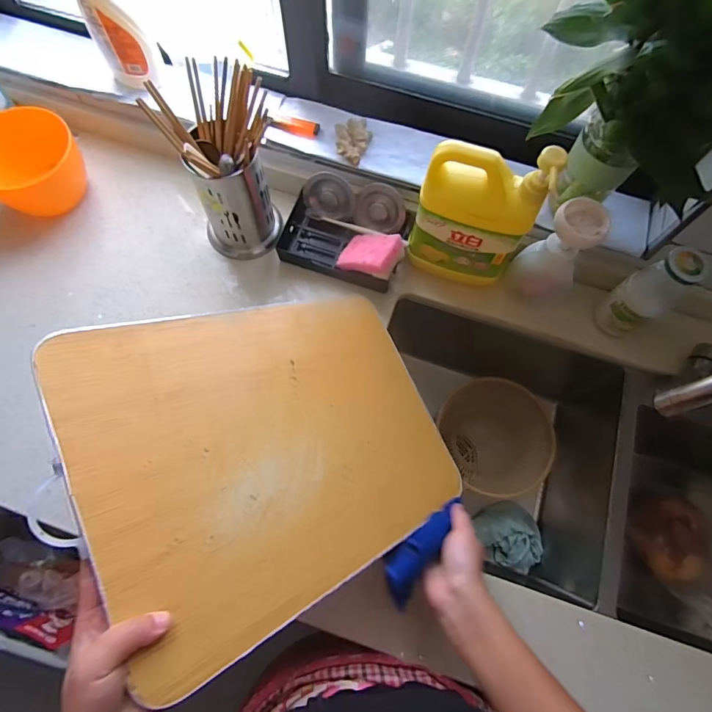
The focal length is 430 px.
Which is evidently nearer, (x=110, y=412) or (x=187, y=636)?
(x=187, y=636)

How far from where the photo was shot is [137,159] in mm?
735

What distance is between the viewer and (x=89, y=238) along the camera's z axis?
70.7cm

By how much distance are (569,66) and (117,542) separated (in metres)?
0.850

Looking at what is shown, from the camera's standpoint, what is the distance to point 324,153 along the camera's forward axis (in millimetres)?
668

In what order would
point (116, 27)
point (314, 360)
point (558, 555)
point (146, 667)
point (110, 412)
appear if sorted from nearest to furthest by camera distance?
point (146, 667) < point (110, 412) < point (314, 360) < point (116, 27) < point (558, 555)

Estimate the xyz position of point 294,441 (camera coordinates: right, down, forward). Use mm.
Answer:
(-63, 88, 445)

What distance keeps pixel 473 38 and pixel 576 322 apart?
0.483 meters

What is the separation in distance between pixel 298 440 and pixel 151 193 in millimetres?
537

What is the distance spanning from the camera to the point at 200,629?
332 millimetres

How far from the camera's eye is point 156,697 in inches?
11.81

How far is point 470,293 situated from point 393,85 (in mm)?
363

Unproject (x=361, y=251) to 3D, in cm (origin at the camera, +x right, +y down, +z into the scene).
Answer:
(0.8, -15.5, 63.9)

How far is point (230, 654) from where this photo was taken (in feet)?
1.112

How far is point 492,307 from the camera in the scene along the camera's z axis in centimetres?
68.7

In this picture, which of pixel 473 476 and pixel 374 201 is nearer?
pixel 374 201

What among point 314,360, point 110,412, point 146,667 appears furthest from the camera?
point 314,360

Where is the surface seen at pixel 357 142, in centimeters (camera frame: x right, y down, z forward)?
(0.2, -32.5, 65.8)

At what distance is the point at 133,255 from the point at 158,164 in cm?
17.1

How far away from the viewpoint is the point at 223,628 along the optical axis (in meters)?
0.342

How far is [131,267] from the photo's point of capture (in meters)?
0.688

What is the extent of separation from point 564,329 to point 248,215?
50.1cm

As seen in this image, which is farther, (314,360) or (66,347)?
(314,360)
